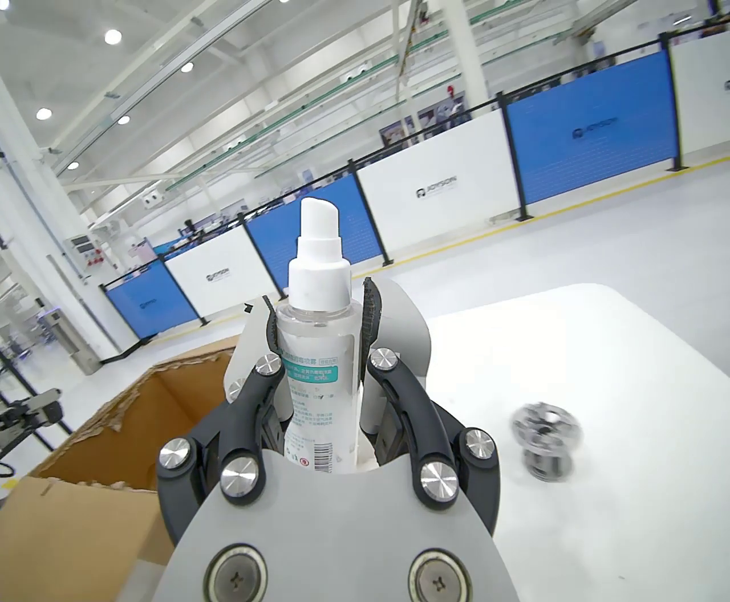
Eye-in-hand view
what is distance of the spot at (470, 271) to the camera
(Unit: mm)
Roughly 2191 mm.

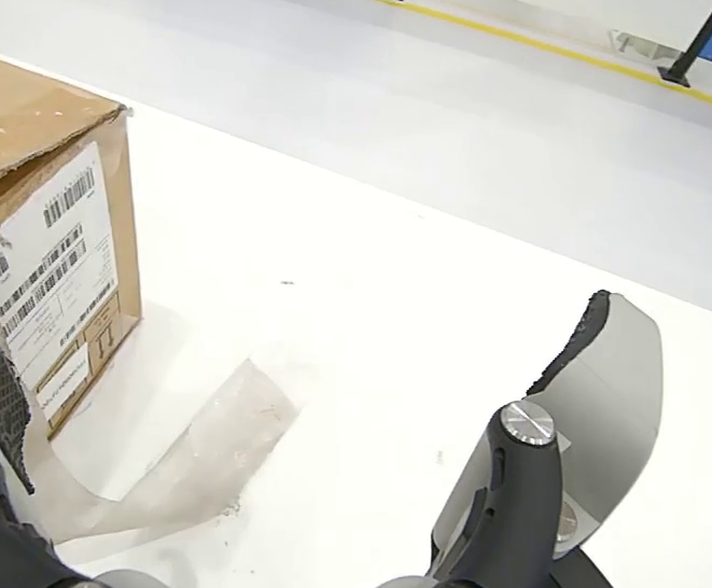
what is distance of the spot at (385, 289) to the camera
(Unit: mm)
Roughly 400 mm.

